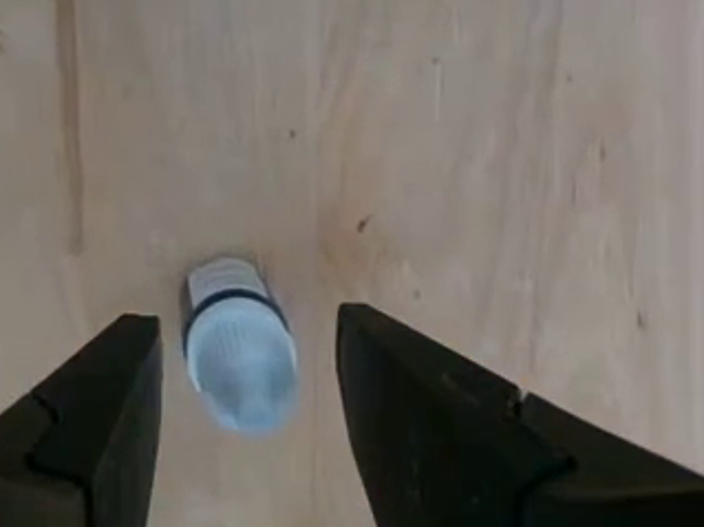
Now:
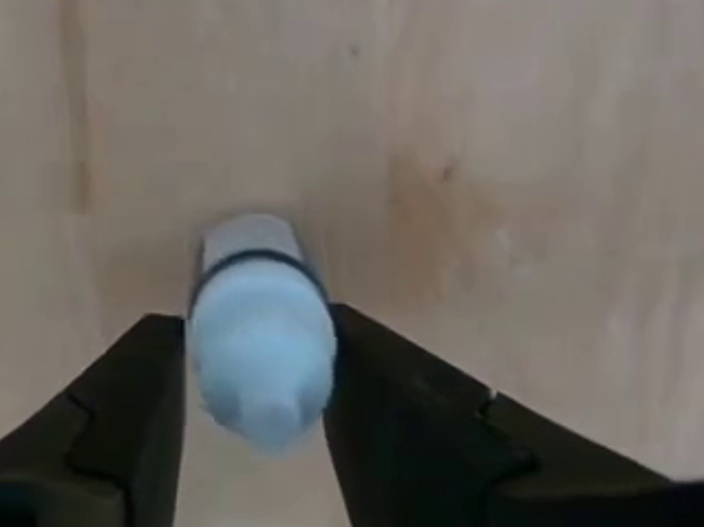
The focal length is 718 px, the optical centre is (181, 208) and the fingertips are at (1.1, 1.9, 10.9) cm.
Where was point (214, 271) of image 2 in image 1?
[203, 306]
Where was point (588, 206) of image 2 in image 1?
[465, 251]
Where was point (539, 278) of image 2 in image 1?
[432, 309]
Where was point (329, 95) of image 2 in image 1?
[274, 166]
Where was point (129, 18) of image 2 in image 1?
[118, 104]
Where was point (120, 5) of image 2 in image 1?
[111, 93]
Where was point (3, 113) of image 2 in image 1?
[13, 176]
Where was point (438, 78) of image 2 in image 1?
[355, 154]
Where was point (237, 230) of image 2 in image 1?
[214, 271]
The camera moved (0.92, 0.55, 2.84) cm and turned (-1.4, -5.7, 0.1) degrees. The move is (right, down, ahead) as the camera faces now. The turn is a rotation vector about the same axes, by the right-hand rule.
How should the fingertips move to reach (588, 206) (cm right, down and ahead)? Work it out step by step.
Match in image 1: (465, 251)
Lens distortion: small
With the camera's turn undone = (465, 251) rotated by (1.4, 5.7, -0.1) degrees = (551, 234)
Shift in x = 551 - 588 = -37 px
Pixels from centre = 551 - 181 = 370 px
Depth = (focal length * move right - pixels from centre * move ahead) / shift = (718 * 0.92 - 370 * 2.84) / (-37) = (660.56 - 1050.8) / (-37) = -390.24 / (-37) = 10.5 cm
Right of the camera = (x - centre x) * depth / focal length = (588 - 181) * 10.5 / 718 = 6.0 cm
Down from the camera = (y - centre y) * depth / focal length = (206 - 208) * 10.5 / 718 = 0.0 cm
From the fingertips = (right, down, depth) - fingertips = (6.0, 0.0, 10.5) - (1.1, 1.9, 10.9) = (4.9, -1.9, -0.4) cm
Is that point where the fingertips would close? no
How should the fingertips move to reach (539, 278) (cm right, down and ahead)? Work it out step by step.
Match in image 1: (432, 309)
Lens distortion: small
With the camera's turn undone = (432, 309) rotated by (1.4, 5.7, -0.1) degrees = (515, 294)
Shift in x = 515 - 539 = -24 px
Pixels from centre = 515 - 181 = 334 px
Depth = (focal length * move right - pixels from centre * move ahead) / shift = (718 * 0.92 - 334 * 2.84) / (-24) = (660.56 - 948.56) / (-24) = -288 / (-24) = 12.0 cm
Right of the camera = (x - centre x) * depth / focal length = (539 - 181) * 12.0 / 718 = 6.0 cm
Down from the camera = (y - centre y) * depth / focal length = (278 - 208) * 12.0 / 718 = 1.2 cm
From the fingertips = (right, down, depth) - fingertips = (6.0, 1.2, 12.0) - (1.1, 1.9, 10.9) = (4.9, -0.7, 1.1) cm
Is that point where the fingertips would close? maybe
